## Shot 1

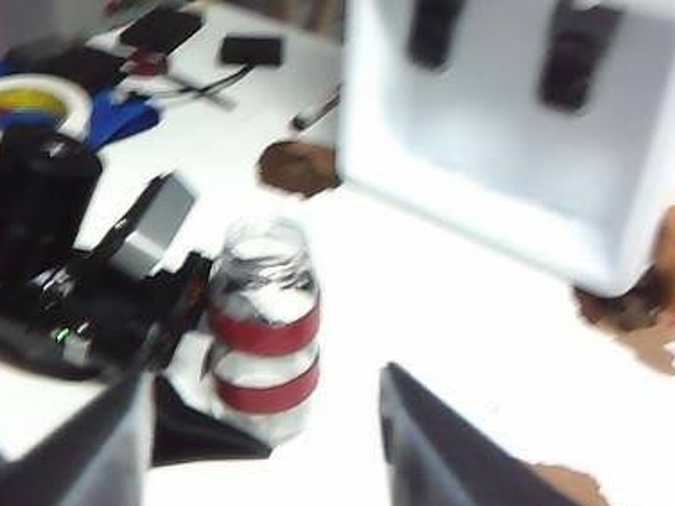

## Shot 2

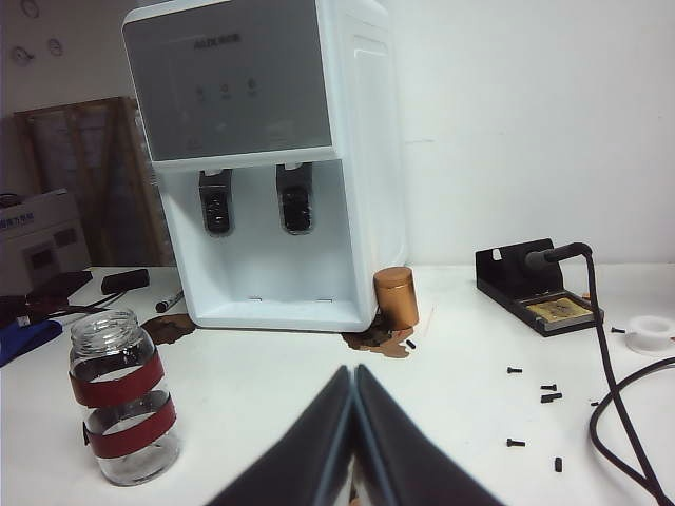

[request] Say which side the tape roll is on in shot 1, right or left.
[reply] Left.
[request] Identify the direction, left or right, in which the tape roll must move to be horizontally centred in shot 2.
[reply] Left.
